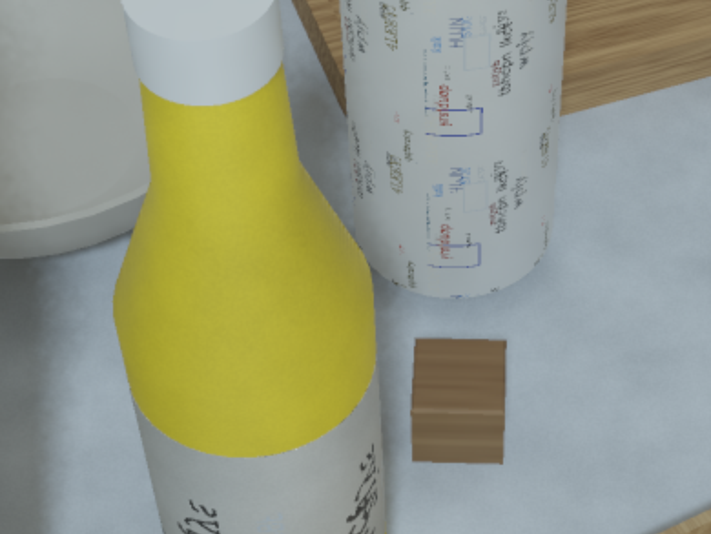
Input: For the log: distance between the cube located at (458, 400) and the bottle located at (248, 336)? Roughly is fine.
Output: Best guess: 15 cm.
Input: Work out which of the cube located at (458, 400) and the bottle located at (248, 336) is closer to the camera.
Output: The bottle, by the look of it.
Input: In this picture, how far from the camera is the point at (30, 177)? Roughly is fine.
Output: About 64 cm from the camera.
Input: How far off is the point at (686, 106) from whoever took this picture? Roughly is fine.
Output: It's about 66 cm away.
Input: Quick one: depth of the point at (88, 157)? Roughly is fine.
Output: 65 cm from the camera.
